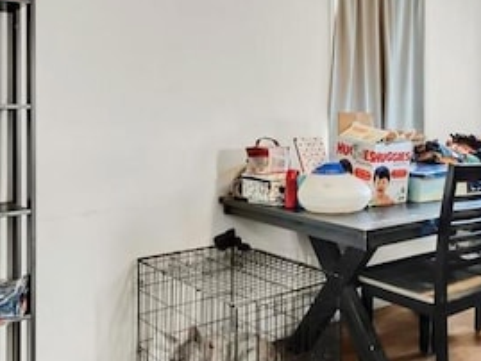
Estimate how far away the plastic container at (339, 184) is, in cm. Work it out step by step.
Edge pixels: (297, 190), (372, 191)
Physical size ≈ 31.5 cm
Size in the image = √((372 - 297)² + (191 - 190)²) = 75 px
Focal length ≈ 610 px
Depth = focal length · physical size / size in the image = 610 · 31.5 / 75 = 256.2 cm
